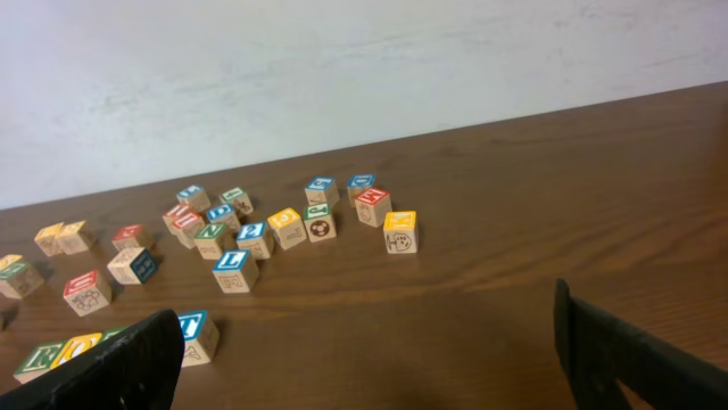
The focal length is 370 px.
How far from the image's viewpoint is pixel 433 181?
18.80 inches

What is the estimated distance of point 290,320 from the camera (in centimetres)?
32.4

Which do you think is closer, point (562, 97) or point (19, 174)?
point (562, 97)

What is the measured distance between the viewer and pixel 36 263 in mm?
491

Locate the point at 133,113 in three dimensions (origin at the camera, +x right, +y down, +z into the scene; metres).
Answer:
(-0.368, -0.146, 0.594)

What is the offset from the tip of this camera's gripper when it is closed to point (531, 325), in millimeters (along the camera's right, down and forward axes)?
(128, 56, 180)

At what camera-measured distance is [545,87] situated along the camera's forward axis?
1.874ft

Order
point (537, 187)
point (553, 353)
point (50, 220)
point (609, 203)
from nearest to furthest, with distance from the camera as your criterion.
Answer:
point (553, 353), point (609, 203), point (537, 187), point (50, 220)

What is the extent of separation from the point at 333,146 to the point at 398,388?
43.9cm

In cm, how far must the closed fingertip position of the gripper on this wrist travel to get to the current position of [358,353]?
20.4

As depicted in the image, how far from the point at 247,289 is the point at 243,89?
345 mm

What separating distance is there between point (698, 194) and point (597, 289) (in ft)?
0.591

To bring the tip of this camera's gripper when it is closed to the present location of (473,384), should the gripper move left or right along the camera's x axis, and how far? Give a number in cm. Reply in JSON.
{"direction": "right", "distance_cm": 7.6}

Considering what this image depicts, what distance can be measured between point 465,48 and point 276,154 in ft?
1.126

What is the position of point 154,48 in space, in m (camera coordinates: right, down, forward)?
(-0.306, -0.230, 0.543)

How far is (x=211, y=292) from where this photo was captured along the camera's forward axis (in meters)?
0.375

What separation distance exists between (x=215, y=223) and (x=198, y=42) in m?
0.291

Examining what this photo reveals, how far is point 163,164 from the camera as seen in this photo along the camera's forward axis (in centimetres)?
64.1

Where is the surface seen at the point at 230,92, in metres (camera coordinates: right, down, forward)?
(-0.204, -0.173, 0.577)

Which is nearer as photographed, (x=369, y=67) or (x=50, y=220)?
(x=369, y=67)

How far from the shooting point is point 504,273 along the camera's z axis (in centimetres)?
32.2

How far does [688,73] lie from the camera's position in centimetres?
56.0

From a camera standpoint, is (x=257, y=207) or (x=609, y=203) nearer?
(x=609, y=203)

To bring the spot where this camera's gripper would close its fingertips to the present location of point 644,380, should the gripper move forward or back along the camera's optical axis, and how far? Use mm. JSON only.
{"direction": "back", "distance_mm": 29}

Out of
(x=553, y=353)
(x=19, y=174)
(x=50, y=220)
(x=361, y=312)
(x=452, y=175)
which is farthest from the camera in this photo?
(x=19, y=174)

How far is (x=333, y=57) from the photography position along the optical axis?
0.550 meters

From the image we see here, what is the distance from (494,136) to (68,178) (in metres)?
0.734
